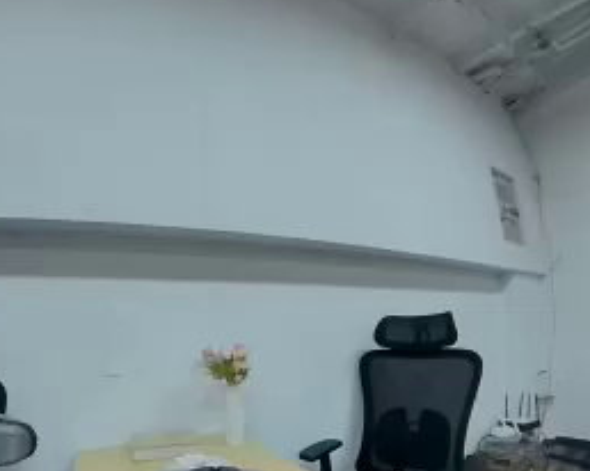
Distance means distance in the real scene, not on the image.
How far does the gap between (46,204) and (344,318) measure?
1.308m

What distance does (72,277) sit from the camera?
1.007 m

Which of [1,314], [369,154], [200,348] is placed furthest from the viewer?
[369,154]

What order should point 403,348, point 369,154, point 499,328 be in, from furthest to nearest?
1. point 499,328
2. point 369,154
3. point 403,348

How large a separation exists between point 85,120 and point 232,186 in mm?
561

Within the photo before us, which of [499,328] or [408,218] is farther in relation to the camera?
[499,328]

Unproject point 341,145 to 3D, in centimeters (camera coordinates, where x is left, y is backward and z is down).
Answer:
(-22.2, -165.3, -42.2)

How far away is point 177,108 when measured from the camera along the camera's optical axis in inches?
48.49

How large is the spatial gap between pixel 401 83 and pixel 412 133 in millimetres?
361

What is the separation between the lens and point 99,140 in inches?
40.82

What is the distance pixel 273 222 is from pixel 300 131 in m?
0.471

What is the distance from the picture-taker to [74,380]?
3.007 feet

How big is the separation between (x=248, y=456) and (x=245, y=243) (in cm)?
81.5

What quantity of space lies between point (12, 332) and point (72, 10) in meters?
1.253

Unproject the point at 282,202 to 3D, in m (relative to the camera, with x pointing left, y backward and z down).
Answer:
(0.047, -1.368, -0.130)

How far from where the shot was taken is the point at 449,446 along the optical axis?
1186mm

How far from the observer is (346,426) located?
146.3 cm

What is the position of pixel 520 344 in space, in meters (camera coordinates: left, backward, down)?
(-1.794, -2.475, 0.768)

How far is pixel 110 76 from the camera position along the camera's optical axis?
112.2 centimetres

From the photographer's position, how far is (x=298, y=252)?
154.7cm

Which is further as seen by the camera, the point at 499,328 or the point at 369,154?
the point at 499,328

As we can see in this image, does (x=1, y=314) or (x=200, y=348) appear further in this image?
(x=200, y=348)

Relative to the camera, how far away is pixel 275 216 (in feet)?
4.370
